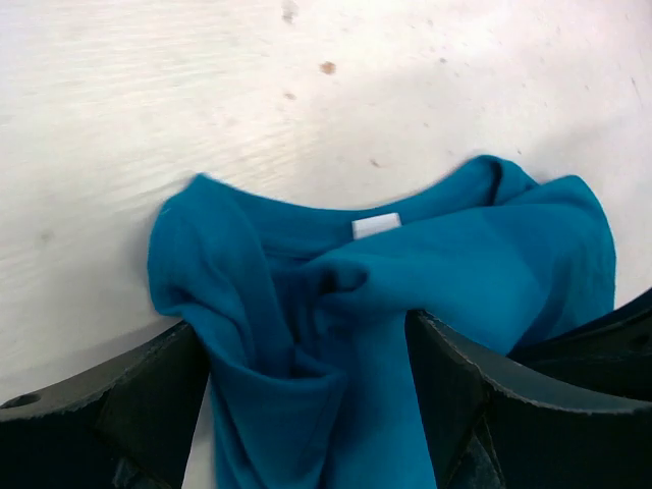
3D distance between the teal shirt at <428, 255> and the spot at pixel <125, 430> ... 0.125m
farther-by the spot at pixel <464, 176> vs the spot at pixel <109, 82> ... 0.073m
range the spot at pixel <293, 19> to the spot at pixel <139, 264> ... 0.118m
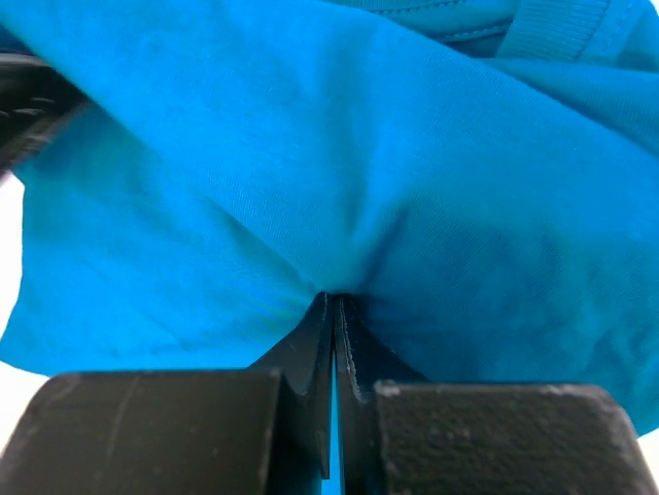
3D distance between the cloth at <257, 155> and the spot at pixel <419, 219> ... 0.045m
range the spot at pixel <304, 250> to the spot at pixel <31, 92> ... 0.077m
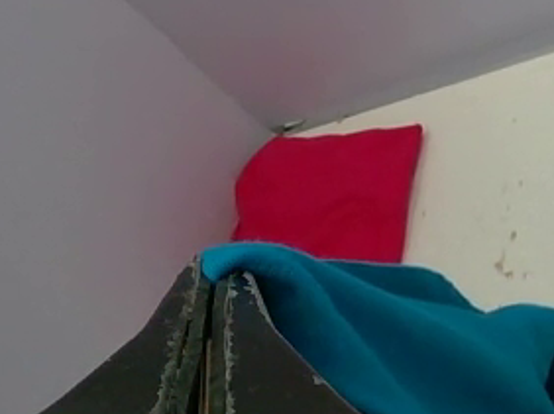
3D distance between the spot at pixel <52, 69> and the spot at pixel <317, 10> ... 0.288m
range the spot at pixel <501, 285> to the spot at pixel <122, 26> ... 0.489m
